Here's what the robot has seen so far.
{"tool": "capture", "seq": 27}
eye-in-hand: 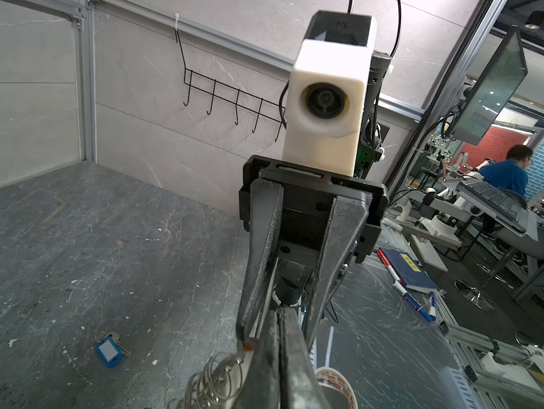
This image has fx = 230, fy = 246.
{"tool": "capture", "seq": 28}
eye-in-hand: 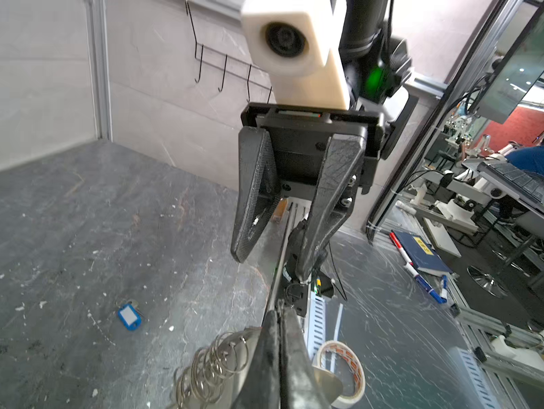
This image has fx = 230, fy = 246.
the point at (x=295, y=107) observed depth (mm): 156
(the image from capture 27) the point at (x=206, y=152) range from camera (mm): 789
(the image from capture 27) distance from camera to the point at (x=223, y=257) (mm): 627
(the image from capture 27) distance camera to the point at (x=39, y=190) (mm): 628
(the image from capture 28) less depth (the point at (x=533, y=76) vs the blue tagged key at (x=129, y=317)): blue tagged key at (x=129, y=317)
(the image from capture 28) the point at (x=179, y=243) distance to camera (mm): 559
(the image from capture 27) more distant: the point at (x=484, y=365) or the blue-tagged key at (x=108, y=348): point at (x=484, y=365)
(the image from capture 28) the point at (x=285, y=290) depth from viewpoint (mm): 518
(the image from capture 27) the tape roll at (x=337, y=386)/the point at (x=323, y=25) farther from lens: tape roll at (x=337, y=386)
